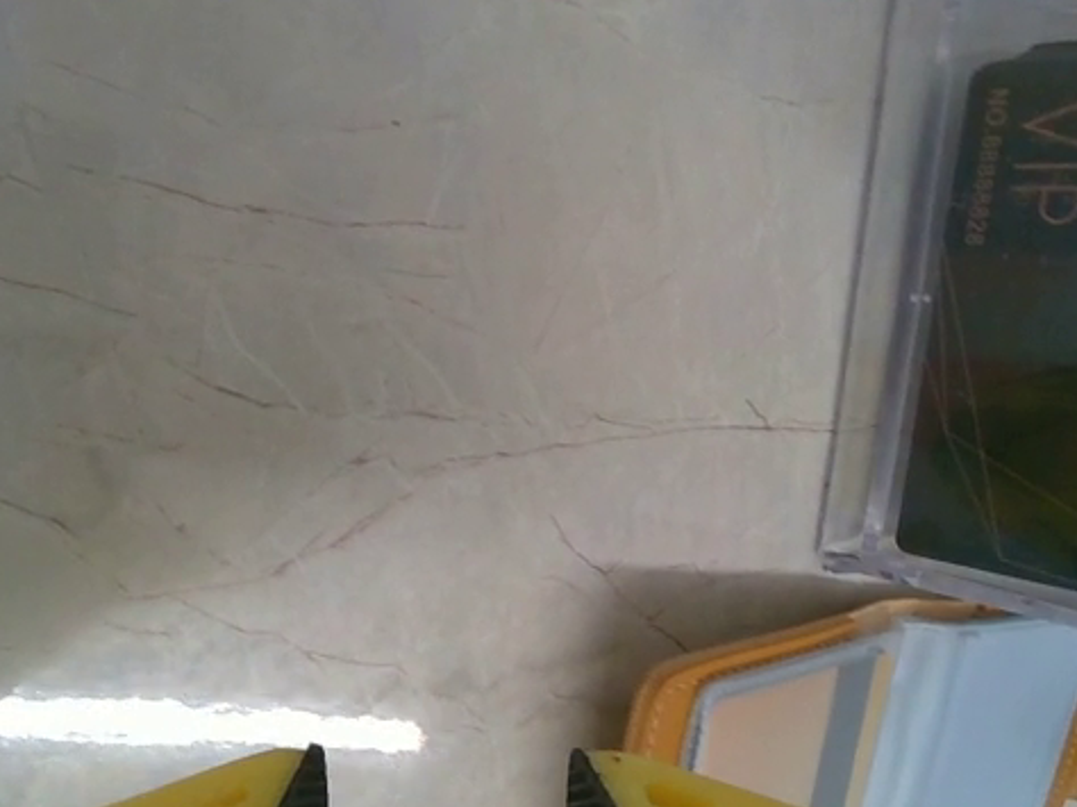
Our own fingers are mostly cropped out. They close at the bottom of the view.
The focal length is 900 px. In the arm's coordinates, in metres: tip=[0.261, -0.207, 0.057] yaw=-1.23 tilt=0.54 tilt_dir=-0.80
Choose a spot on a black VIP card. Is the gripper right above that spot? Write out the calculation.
Black VIP card: at (1057, 298)
Going straight down, the gripper lands at: (310, 648)
Error right in the image ≈ 0.116 m
Error up in the image ≈ 0.047 m
Image right, in the arm's axes = (cos(yaw), sin(yaw)) = (cos(-1.23), sin(-1.23)) = (0.334, -0.942)
Image up, in the arm's axes = (-sin(yaw), cos(yaw)) = (0.942, 0.334)
Move = error right × image right + error up × image up = 0.116 × (0.334, -0.942) + 0.047 × (0.942, 0.334) = (0.083, -0.094) m
New position = tip + move = (0.261, -0.207) + (0.083, -0.094) = (0.344, -0.301) m
Length of the move = √(0.083² + (-0.094)²) = 0.125 m
Lined up (within 0.02 m)? 0.125 ≥ 0.02, so no
